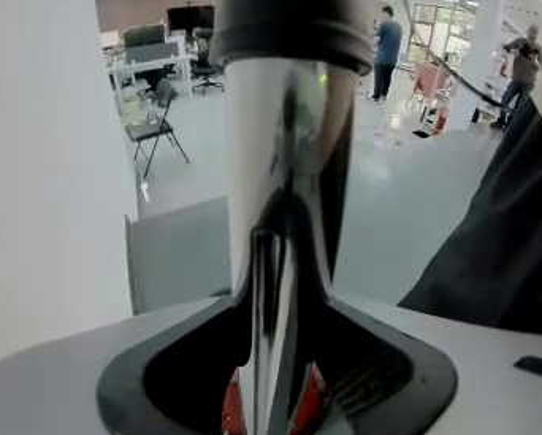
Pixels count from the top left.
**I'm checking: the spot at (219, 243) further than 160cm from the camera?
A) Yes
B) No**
B)

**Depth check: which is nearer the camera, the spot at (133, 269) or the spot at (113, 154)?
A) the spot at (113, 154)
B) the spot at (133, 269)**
B)

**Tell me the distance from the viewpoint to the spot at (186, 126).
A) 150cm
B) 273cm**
B)

